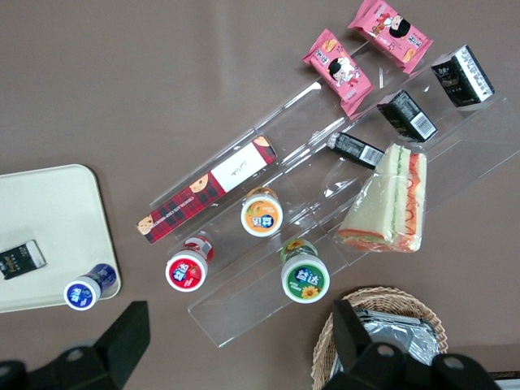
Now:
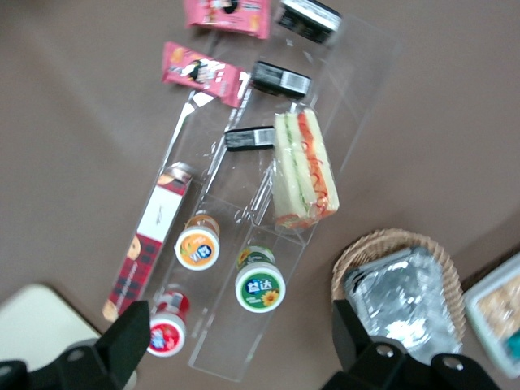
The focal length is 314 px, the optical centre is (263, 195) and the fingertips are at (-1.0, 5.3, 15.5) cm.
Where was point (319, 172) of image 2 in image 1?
[415, 212]
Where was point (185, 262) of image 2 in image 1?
[245, 222]
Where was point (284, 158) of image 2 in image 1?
[389, 184]
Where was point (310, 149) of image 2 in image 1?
[413, 189]
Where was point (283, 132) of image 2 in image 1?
[395, 162]
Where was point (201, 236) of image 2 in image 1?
[272, 207]
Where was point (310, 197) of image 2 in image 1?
[400, 229]
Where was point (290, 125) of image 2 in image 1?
[402, 159]
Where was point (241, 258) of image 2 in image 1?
[293, 245]
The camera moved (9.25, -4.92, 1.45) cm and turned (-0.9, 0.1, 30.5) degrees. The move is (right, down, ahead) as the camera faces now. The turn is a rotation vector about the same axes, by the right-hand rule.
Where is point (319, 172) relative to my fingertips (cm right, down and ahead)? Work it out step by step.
Match in image 1: (415, 212)
Lens distortion: small
Without the rotation = (415, 212) rotated by (0.9, -0.1, -30.5) degrees = (401, 128)
Shift in x = 401 - 319 = 82 px
Pixels from centre = 401 - 263 = 138 px
Depth = (focal length · move right - pixels from centre · move ahead) / shift = (314 · 9.25 - 138 · 1.45) / 82 = (2904.5 - 200.1) / 82 = 2704.4 / 82 = 33.0 cm
Right of the camera = (x - centre x) · depth / focal length = (319 - 263) · 33.0 / 314 = 5.9 cm
Down from the camera = (y - centre y) · depth / focal length = (172 - 195) · 33.0 / 314 = -2.4 cm
From the fingertips = (right, down, depth) - fingertips = (5.9, -2.4, 33.0) - (-1.0, 5.3, 15.5) = (6.9, -7.7, 17.5) cm
Between the fingers? no
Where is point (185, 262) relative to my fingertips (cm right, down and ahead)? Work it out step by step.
Match in image 1: (245, 222)
Lens distortion: small
Without the rotation = (245, 222) rotated by (0.9, -0.1, -30.5) degrees = (259, 223)
Shift in x = 259 - 185 = 74 px
Pixels from centre = 259 - 263 = -4 px
Depth = (focal length · move right - pixels from centre · move ahead) / shift = (314 · 9.25 - (-4) · 1.45) / 74 = (2904.5 - (-5.8)) / 74 = 2910.3 / 74 = 39.3 cm
Right of the camera = (x - centre x) · depth / focal length = (185 - 263) · 39.3 / 314 = -9.8 cm
Down from the camera = (y - centre y) · depth / focal length = (262 - 195) · 39.3 / 314 = 8.4 cm
From the fingertips = (right, down, depth) - fingertips = (-9.8, 8.4, 39.3) - (-1.0, 5.3, 15.5) = (-8.8, 3.1, 23.8) cm
Between the fingers? no
